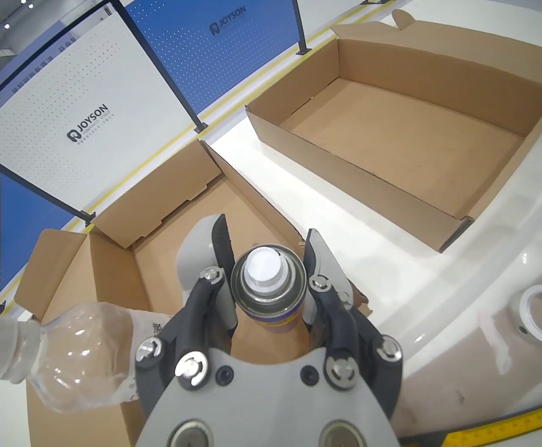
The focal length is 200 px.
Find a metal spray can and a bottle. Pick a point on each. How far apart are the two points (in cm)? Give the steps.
Metal spray can: at (268, 275), depth ≈ 10.5 cm
Bottle: at (78, 360), depth ≈ 10.2 cm
Offset across the image ≈ 11.5 cm
Depth offset = 10.5 − 10.2 = 0.3 cm
Straight-line distance = √(offset across the image² + depth offset²) = √(11.5² + 0.3²) = 11.5 cm
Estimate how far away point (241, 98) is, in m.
2.080
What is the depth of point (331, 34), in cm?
211.4
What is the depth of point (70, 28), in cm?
122.8
